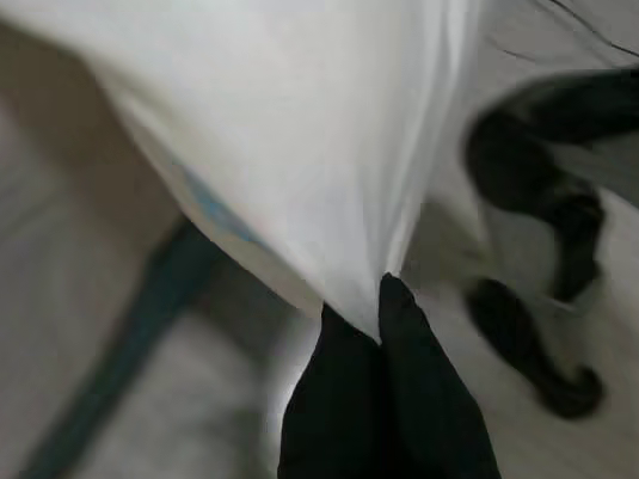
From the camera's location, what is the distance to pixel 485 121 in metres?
0.355

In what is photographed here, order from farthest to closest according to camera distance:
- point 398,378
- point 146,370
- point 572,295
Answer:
point 146,370 → point 572,295 → point 398,378

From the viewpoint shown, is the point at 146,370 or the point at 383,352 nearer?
the point at 383,352

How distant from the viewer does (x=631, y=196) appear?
273 mm

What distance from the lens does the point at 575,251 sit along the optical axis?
375 mm

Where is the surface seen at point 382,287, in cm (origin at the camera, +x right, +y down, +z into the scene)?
(1.1, 0.8, 8.1)

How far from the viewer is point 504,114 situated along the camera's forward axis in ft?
1.106

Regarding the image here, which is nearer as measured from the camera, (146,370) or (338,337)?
(338,337)

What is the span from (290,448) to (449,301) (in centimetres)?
55.7

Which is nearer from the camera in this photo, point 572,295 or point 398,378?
point 398,378

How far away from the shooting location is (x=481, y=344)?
1.906 ft

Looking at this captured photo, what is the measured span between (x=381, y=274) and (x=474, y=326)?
1.778ft

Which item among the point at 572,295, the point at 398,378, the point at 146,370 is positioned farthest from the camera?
the point at 146,370

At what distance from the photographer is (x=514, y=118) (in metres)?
0.328

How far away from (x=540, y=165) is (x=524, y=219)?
0.196ft

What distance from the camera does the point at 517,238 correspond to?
1.303ft

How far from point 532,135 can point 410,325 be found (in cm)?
28.3

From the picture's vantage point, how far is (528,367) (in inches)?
21.54

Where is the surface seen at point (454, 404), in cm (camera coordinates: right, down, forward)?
(1.8, 2.2, 6.7)

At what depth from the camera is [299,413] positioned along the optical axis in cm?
6.9

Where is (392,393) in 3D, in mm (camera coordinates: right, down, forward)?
(10, 22, 69)

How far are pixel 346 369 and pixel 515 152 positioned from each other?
0.307 metres
